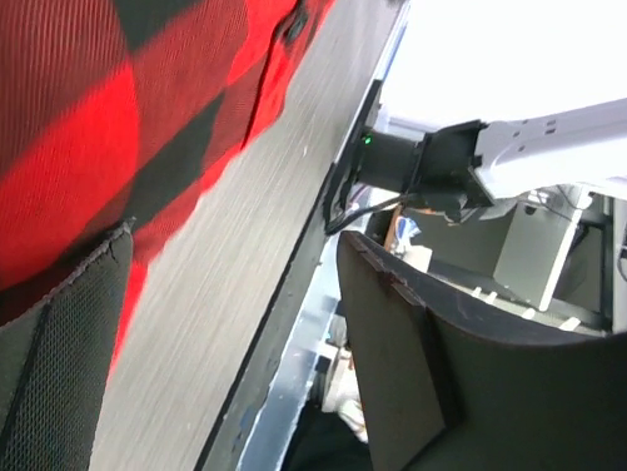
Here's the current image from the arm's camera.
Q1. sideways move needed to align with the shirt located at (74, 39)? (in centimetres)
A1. 2.8 cm to the left.

